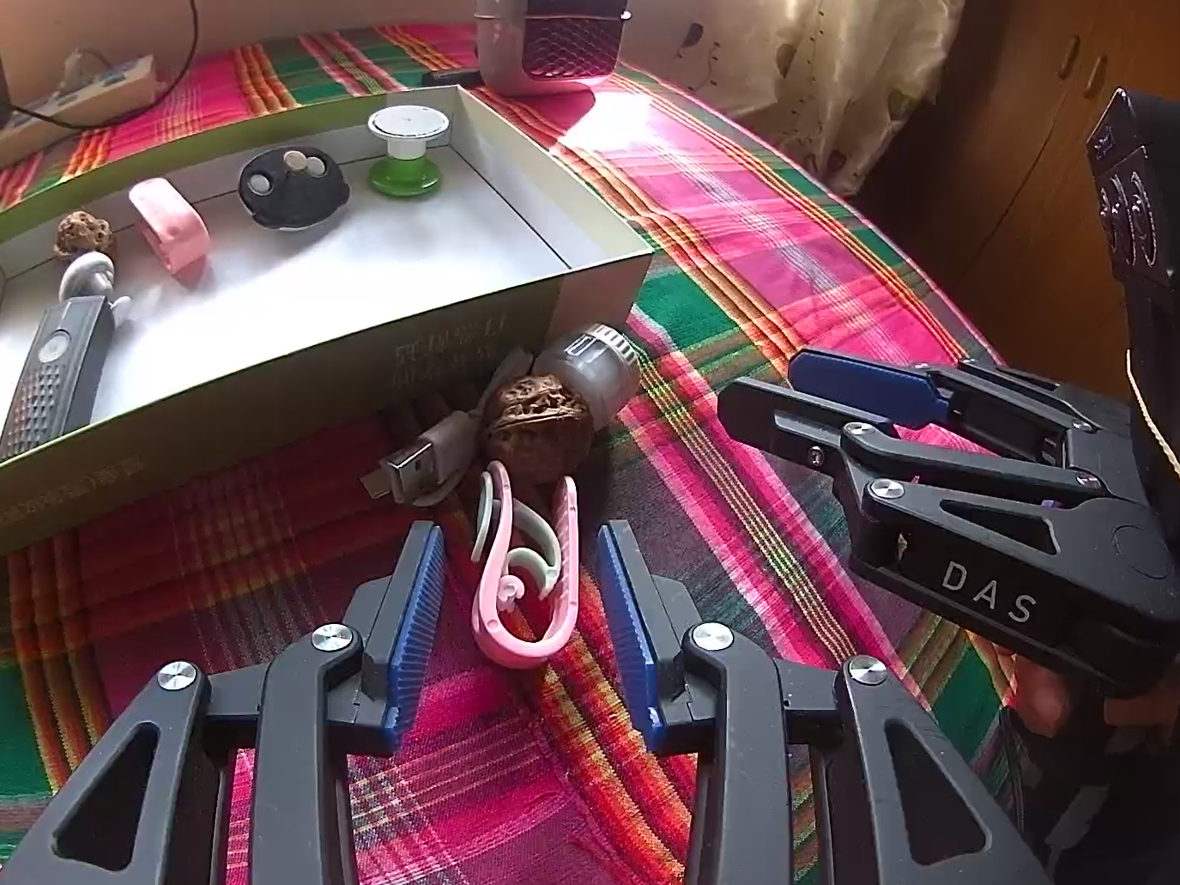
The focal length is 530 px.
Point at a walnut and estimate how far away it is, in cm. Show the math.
Location: (540, 427)
Edges: (494, 393), (579, 462)
Span in pixels = sqrt((579 - 494)^2 + (462 - 393)^2) = 109 px
Physical span: about 2.8 cm
Distance = focal length * physical span / span in pixels = 530 * 2.8 / 109 = 13.6 cm
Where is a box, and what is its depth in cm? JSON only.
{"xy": [249, 324], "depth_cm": 16.1}
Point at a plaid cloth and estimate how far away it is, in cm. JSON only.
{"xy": [525, 808], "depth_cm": 9.2}
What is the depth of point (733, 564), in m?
0.138
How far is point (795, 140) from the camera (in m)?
0.651
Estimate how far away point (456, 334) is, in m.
0.139
